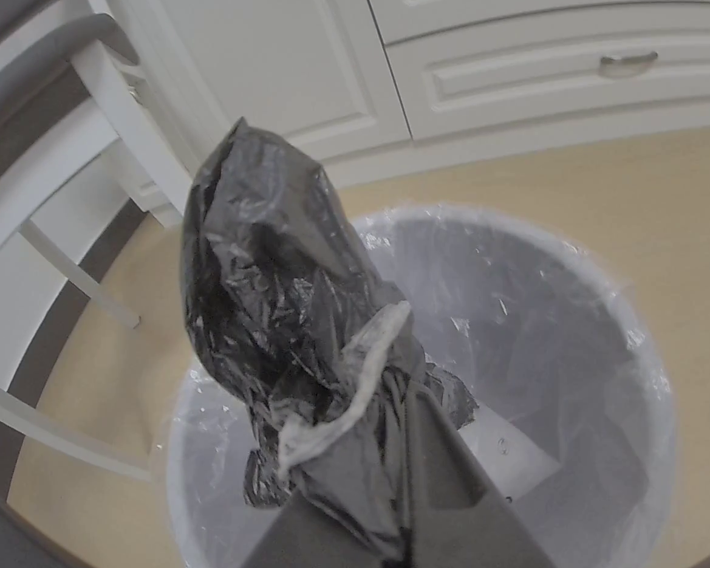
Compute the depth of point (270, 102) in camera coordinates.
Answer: 20.0 inches
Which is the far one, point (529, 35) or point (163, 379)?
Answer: point (163, 379)
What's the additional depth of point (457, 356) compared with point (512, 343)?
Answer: 1.8 inches
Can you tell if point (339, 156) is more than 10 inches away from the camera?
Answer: yes
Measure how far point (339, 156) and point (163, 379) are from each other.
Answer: 21.1 inches
